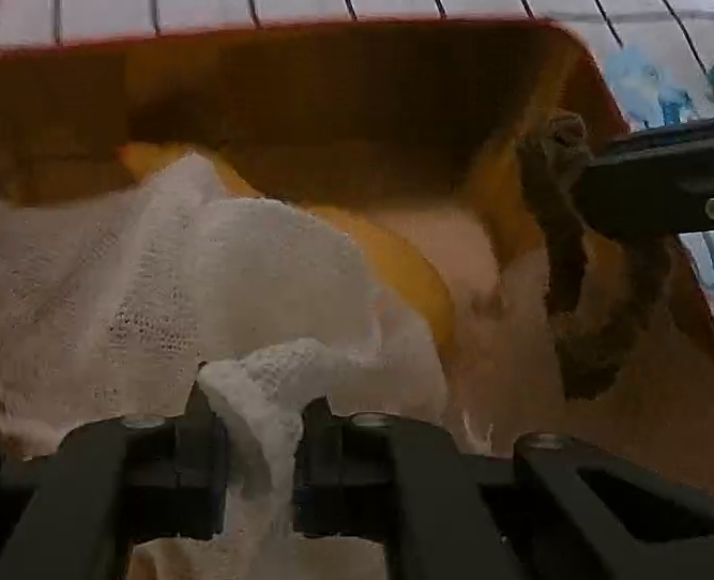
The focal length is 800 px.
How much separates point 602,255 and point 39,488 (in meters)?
0.150

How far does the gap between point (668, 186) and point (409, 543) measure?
0.371 ft

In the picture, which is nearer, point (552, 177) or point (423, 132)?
point (552, 177)

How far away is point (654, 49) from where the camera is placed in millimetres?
322

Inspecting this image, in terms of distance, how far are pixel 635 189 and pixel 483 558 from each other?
11.8cm

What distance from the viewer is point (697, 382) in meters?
0.187

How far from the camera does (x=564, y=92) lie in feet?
0.778

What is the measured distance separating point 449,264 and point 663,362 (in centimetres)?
8.3

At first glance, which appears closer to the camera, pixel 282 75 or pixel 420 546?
pixel 420 546

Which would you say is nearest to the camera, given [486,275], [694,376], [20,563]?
[20,563]

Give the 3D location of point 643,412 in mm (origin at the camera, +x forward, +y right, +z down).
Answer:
(200, 75, 33)

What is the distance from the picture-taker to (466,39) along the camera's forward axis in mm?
230

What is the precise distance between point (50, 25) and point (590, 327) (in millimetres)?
219

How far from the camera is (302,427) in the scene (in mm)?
112

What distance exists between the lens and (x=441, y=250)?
10.22 inches

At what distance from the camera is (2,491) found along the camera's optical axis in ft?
0.275

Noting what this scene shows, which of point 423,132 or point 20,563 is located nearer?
point 20,563

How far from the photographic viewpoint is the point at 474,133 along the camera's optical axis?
0.883ft

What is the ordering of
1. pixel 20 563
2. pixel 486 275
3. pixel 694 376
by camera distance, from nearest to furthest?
pixel 20 563
pixel 694 376
pixel 486 275

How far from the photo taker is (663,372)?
0.646 feet

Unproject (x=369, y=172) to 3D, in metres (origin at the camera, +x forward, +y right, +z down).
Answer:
(0.264, 0.004, -0.039)

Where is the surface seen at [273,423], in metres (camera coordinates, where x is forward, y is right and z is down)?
(0.109, -0.011, 0.018)

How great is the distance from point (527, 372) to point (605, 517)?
14.0 centimetres
